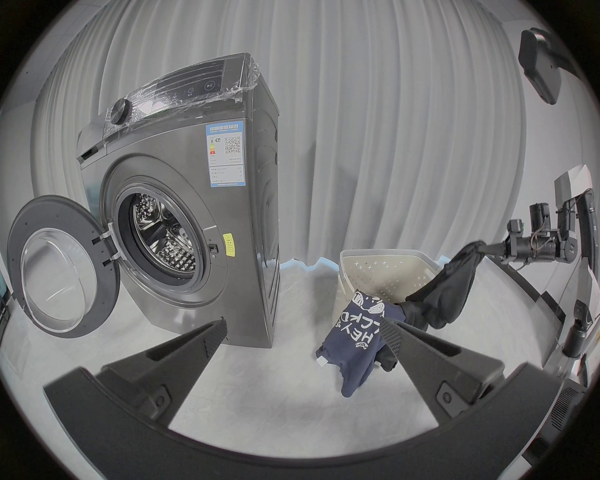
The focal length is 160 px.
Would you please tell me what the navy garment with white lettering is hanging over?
The edge of the basket
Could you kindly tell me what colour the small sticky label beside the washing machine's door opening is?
Yellow
What's the camera's distance to the washing machine at (188, 207)? Don't use digits.
two hundred ninety-one millimetres
What distance is there between the point at (262, 101) and the washing machine at (188, 207)? Don't use digits.
two hundred sixty-six millimetres
What's the 3D distance the point at (245, 180) to the point at (337, 380)? Don't use digits.
six hundred sixty-four millimetres
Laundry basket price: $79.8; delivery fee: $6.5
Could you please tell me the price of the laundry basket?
$79.8
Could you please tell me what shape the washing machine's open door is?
The washing machine's open door is round.
Of the two, the point at (337, 380) and the point at (317, 285), which one is farther back?
the point at (317, 285)
